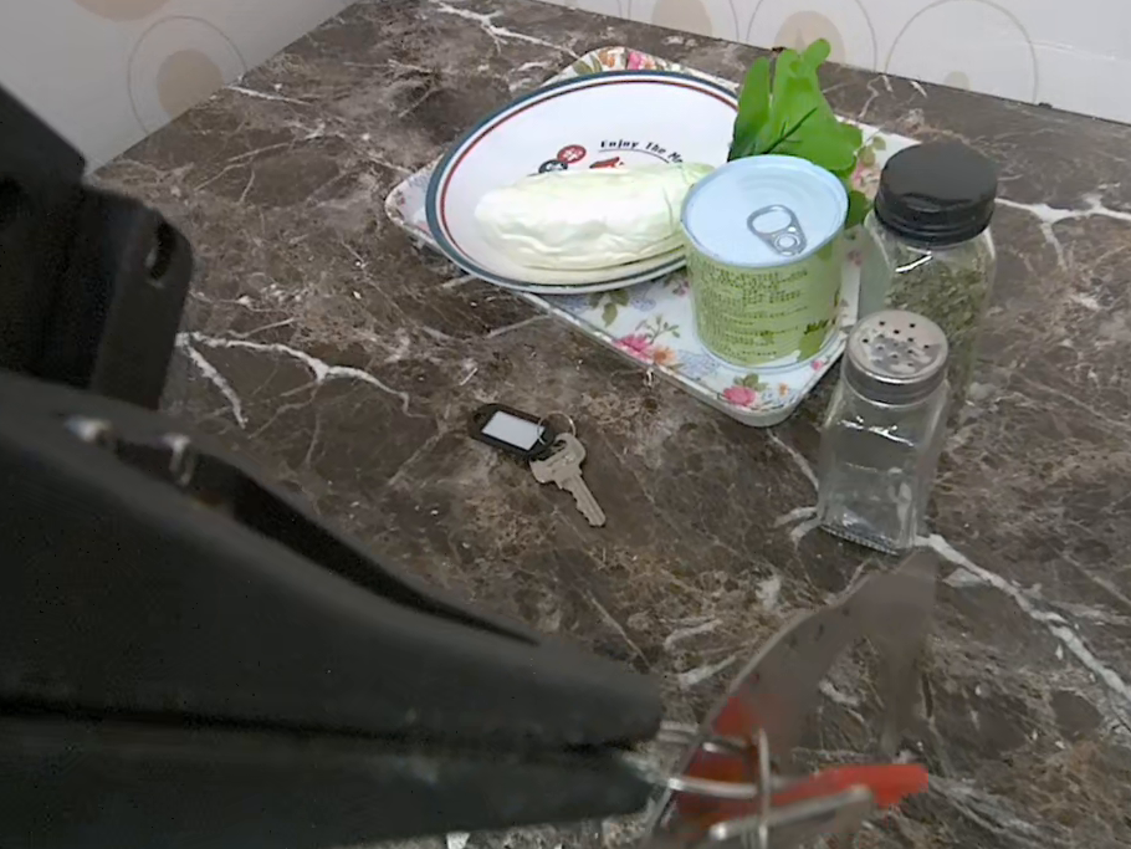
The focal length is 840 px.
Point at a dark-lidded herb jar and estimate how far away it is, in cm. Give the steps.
Pixel: (929, 224)
Edges: (862, 274), (992, 281)
Span in the image = √((992 − 862)² + (281 − 274)²) = 130 px
Physical span ≈ 4.8 cm
Depth = focal length × physical span ÷ span in the image = 840 × 4.8 ÷ 130 = 31.0 cm
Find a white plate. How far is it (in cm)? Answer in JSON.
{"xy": [605, 119], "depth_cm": 53.3}
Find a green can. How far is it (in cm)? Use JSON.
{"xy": [763, 213], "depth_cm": 37.5}
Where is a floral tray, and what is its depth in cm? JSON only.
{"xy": [639, 317], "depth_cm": 43.2}
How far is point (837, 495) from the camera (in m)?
0.325
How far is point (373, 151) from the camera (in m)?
0.576
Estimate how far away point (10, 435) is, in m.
0.064
